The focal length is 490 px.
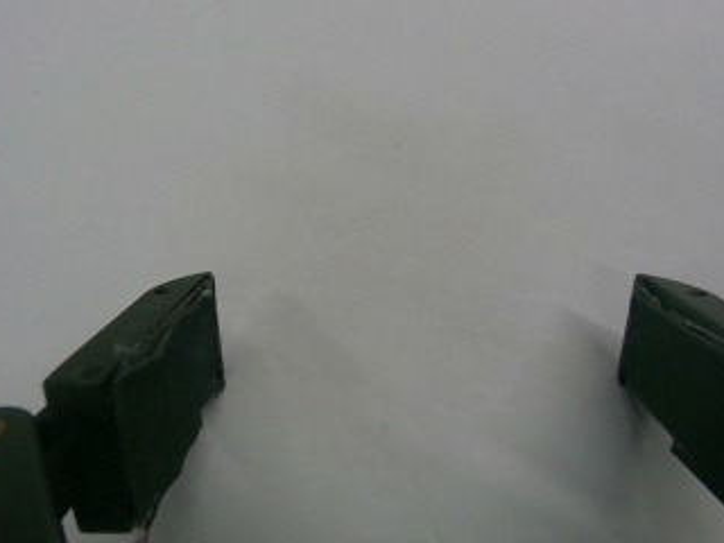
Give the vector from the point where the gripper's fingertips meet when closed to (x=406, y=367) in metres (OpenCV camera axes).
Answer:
(-0.003, 0.014, -0.008)

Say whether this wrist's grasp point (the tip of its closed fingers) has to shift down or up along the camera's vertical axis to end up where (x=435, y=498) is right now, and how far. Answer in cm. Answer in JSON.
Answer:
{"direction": "down", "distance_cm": 3.7}

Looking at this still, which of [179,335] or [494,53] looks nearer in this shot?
[179,335]

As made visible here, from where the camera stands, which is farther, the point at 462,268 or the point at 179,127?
the point at 179,127

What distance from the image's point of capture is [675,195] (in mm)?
123

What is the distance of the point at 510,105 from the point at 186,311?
10.9 cm

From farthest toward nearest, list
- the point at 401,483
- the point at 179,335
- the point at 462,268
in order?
the point at 462,268 > the point at 401,483 > the point at 179,335

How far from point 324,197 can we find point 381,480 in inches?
2.68

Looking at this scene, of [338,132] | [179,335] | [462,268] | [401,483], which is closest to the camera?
[179,335]

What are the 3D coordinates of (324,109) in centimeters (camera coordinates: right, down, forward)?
(-1.0, -4.6, 14.0)

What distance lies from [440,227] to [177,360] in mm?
71

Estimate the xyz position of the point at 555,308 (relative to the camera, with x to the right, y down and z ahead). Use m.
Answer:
(0.044, 0.008, 0.110)

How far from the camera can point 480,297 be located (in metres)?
0.11

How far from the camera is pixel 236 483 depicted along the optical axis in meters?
0.10

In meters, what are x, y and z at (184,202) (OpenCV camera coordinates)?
(-0.045, -0.018, 0.127)

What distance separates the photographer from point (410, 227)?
121mm

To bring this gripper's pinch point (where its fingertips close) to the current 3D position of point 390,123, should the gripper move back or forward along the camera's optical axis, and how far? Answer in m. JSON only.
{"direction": "forward", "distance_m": 0.025}

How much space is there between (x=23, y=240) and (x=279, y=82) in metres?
0.08

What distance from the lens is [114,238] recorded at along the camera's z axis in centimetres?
12.2

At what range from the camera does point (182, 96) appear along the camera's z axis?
14.5 centimetres

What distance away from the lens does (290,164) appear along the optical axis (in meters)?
0.13

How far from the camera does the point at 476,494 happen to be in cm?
9.3

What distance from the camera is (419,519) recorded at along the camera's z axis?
0.299 feet

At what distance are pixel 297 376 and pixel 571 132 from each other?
3.87 inches

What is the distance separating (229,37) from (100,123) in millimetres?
48

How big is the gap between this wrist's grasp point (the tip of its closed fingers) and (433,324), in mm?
7

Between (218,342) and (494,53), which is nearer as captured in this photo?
(218,342)
